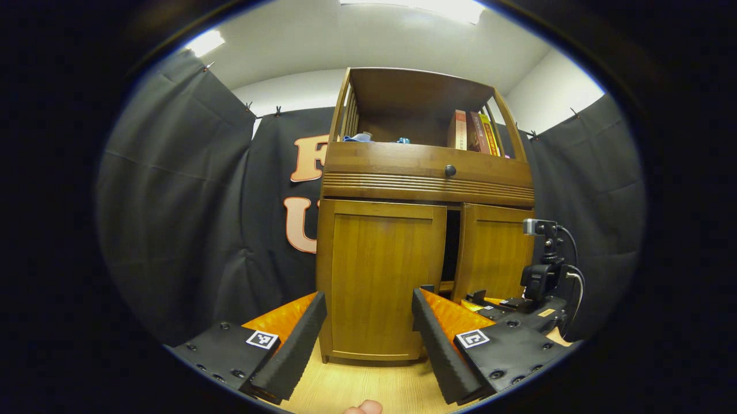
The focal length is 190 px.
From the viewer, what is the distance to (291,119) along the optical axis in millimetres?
990

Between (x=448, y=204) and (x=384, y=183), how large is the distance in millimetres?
154

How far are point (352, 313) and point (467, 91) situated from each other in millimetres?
955

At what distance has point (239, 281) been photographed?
74.1 cm

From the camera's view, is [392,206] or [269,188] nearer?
[392,206]

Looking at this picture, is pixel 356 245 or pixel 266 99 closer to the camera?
pixel 356 245

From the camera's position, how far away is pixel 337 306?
1.228ft

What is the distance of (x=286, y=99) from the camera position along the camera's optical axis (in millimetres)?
1034

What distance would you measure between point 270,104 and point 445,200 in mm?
1419

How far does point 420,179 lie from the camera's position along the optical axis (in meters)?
0.39

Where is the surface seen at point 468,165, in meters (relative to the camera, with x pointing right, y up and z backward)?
(0.247, 0.122, -0.387)

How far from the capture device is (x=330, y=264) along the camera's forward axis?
37.9cm

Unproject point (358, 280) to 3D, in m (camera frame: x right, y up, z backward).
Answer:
(-0.019, -0.176, -0.378)

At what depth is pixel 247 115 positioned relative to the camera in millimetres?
855

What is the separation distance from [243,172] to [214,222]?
0.37m

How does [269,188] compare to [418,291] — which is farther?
[269,188]

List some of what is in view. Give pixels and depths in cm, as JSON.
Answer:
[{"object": "wooden shoe cabinet", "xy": [426, 172], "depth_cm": 39.5}, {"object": "dark knob", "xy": [450, 170], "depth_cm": 37.1}]

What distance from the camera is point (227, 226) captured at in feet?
2.47
